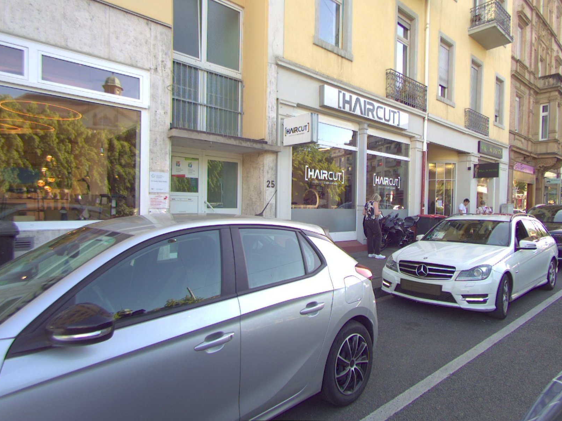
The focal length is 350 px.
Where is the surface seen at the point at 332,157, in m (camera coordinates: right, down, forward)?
(2.41, -2.37, 16.20)

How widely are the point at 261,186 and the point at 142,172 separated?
8.65ft

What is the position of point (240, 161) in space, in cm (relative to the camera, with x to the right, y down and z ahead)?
(-98, -112, 830)

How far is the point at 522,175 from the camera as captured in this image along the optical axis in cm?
1909

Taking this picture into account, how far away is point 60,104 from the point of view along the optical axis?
19.6ft

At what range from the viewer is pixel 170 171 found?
7.20 m

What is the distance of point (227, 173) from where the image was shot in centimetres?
889

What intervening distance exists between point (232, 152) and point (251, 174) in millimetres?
680

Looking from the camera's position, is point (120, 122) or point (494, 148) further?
point (494, 148)

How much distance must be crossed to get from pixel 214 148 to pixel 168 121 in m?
1.69

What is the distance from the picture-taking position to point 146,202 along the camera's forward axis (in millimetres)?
6058

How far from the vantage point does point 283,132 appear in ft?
26.3

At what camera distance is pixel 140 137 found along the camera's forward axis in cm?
598

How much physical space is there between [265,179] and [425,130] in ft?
23.8

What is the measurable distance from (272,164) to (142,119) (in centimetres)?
286

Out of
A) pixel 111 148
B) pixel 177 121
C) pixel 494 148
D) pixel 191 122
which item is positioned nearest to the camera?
pixel 177 121

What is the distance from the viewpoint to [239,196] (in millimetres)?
8313

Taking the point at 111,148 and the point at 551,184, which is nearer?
the point at 111,148

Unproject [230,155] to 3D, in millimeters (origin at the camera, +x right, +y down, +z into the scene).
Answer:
(-1181, -1232, 8117)

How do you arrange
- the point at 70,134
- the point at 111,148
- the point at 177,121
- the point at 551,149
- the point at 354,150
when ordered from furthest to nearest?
1. the point at 551,149
2. the point at 70,134
3. the point at 354,150
4. the point at 111,148
5. the point at 177,121

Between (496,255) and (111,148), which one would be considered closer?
(496,255)

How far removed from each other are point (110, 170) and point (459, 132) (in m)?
12.8

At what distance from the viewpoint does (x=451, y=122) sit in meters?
13.2
